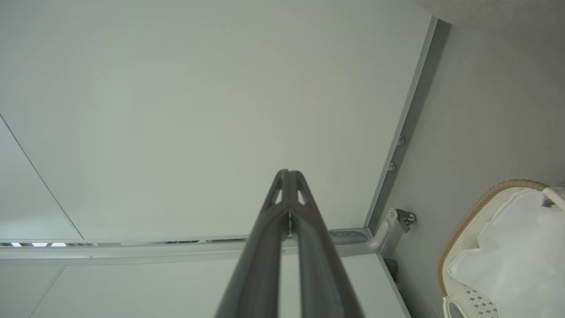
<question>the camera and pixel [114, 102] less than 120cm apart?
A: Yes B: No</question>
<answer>A: Yes</answer>
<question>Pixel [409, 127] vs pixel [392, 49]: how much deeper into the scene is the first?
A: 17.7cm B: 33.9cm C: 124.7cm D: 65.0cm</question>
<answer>A: 17.7cm</answer>
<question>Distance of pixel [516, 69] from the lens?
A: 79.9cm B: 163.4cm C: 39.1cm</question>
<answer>C: 39.1cm</answer>
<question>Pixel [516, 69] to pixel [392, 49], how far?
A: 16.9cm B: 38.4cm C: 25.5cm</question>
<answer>C: 25.5cm</answer>
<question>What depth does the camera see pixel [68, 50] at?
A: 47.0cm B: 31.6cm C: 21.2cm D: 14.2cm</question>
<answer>A: 47.0cm</answer>
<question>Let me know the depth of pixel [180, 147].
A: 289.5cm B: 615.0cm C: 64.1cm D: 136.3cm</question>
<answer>C: 64.1cm</answer>
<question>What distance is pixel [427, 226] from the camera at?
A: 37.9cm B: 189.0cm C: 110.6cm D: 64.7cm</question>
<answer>D: 64.7cm</answer>
